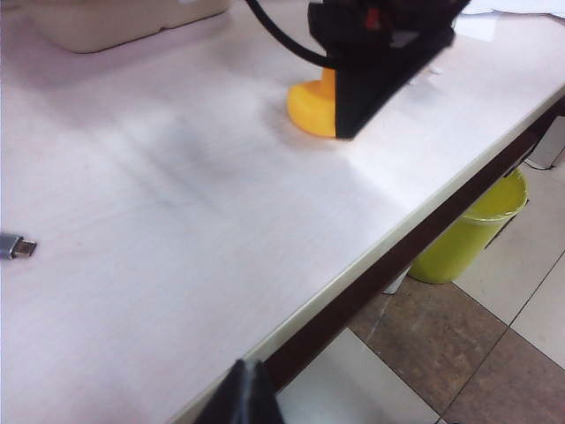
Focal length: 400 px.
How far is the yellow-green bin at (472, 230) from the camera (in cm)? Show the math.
Physical size ≈ 32.9 cm
Opposite edges: (422, 281), (526, 182)
Size in pixels = sqrt((526 - 422)^2 + (281 - 182)^2) = 144 px
Depth = focal length * physical size / size in pixels = 400 * 32.9 / 144 = 91.4 cm
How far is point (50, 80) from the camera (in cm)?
27.2
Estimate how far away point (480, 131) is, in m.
0.265
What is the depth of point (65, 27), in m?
0.271
